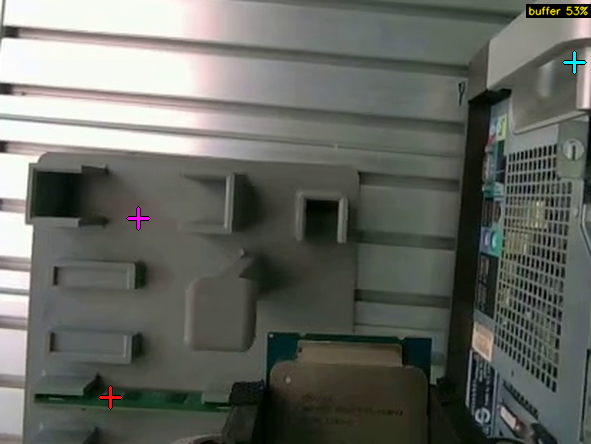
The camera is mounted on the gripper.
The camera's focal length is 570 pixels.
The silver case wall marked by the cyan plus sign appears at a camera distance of 9.1 inches.
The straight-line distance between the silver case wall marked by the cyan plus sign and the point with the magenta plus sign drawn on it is 11.0 inches.
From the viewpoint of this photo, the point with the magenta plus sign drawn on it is 15.2 inches away.
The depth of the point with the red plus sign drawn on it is 14.8 inches.
